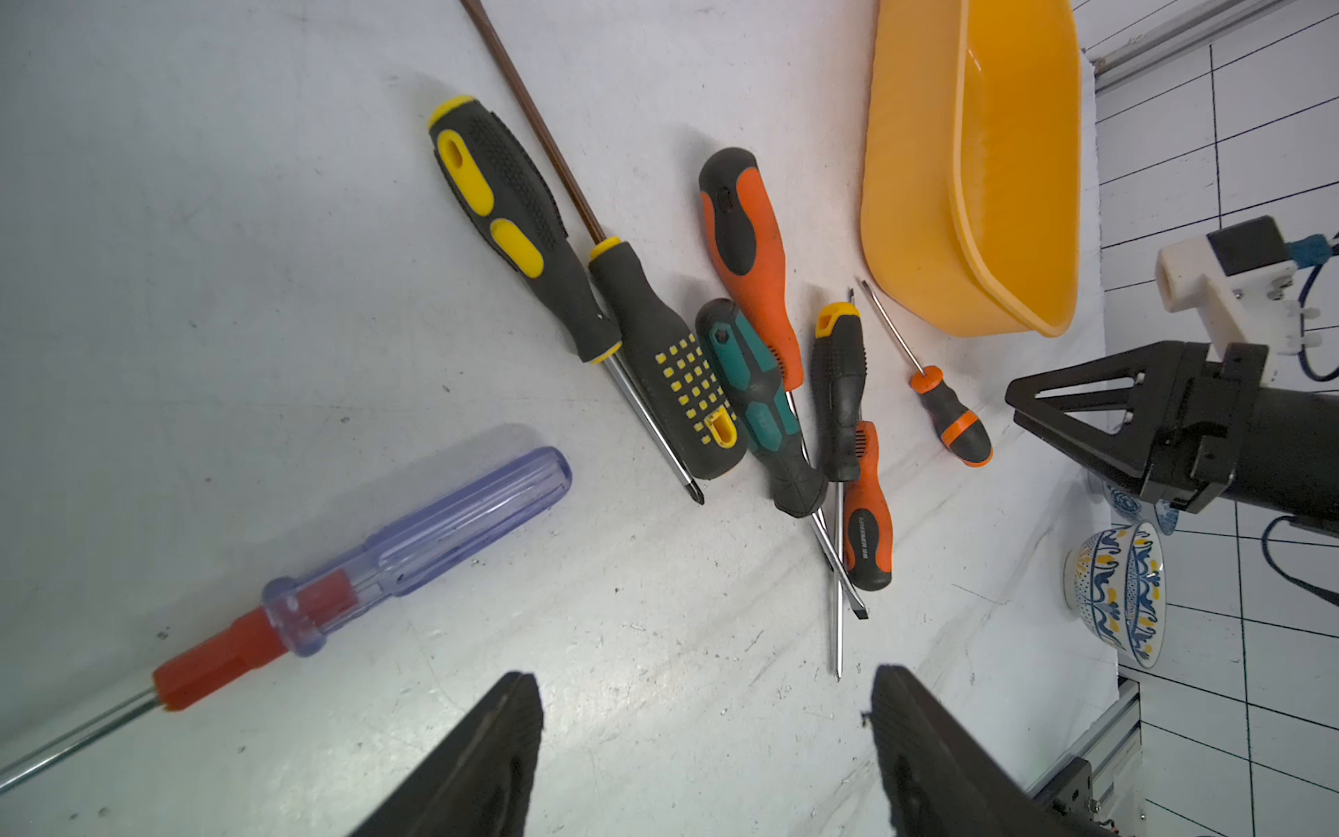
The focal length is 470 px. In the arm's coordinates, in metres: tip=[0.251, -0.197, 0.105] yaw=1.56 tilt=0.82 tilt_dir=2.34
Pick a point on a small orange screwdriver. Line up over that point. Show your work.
Small orange screwdriver: at (959, 428)
Spot straight below the gripper: (535, 586)
Offset right in the picture ≈ 0.263 m
Offset up in the picture ≈ 0.059 m
Picture right, in the arm's axes = (cos(yaw), sin(yaw)) = (cos(1.56), sin(1.56)) = (0.011, 1.000)
Picture up, in the arm's axes = (-sin(yaw), cos(yaw)) = (-1.000, 0.011)
Move = offset right × picture right + offset up × picture up = 0.263 × (0.011, 1.000) + 0.059 × (-1.000, 0.011) = (-0.056, 0.264) m
New position = tip + move = (0.251, -0.197) + (-0.056, 0.264) = (0.195, 0.067) m
Length of the move = √((-0.056)² + 0.264²) = 0.270 m
Lined up before moving (within 0.02 m)? 0.270 ≥ 0.02, so no
